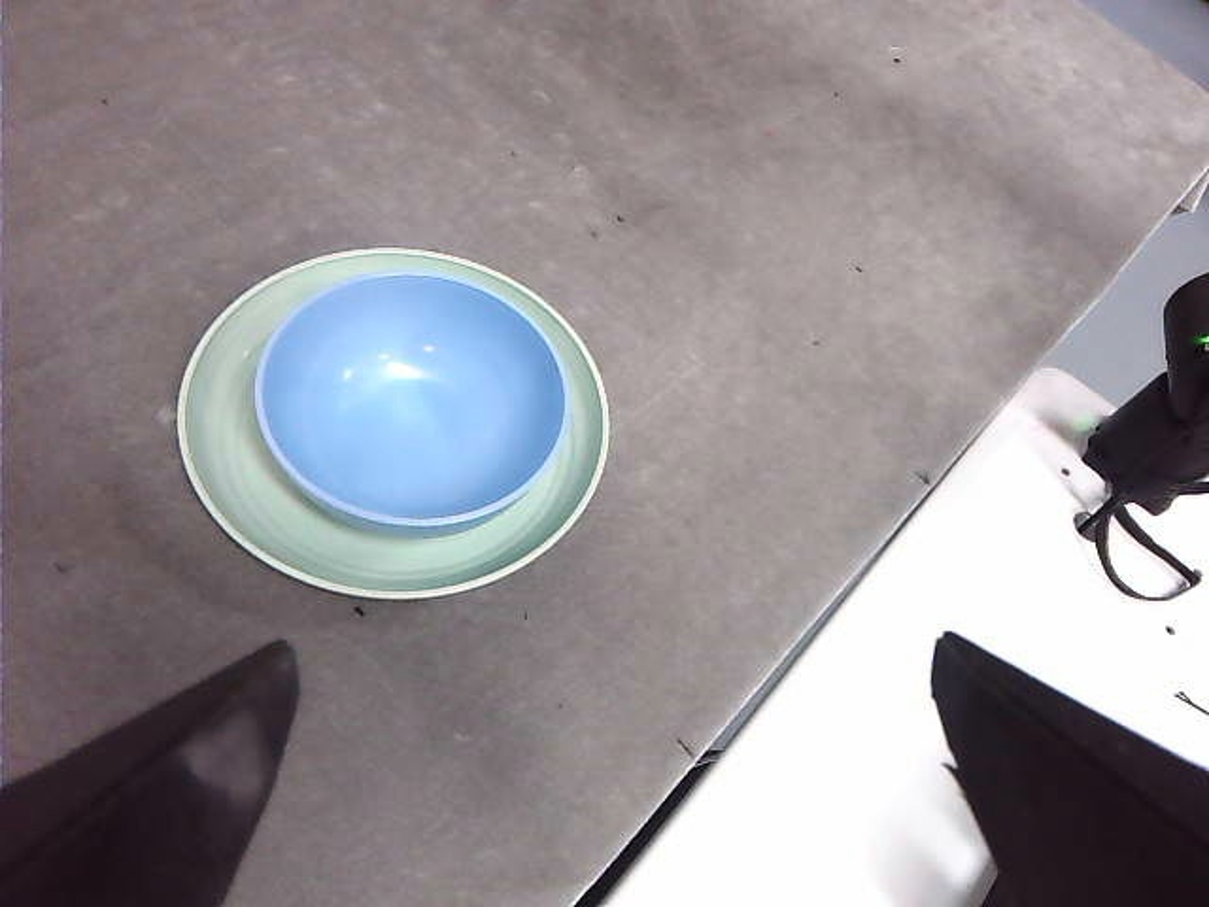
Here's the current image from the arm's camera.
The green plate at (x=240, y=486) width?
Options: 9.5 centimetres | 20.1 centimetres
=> 20.1 centimetres
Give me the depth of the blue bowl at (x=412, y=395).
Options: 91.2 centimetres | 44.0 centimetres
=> 44.0 centimetres
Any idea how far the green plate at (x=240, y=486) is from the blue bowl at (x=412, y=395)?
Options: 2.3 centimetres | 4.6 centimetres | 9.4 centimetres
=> 9.4 centimetres
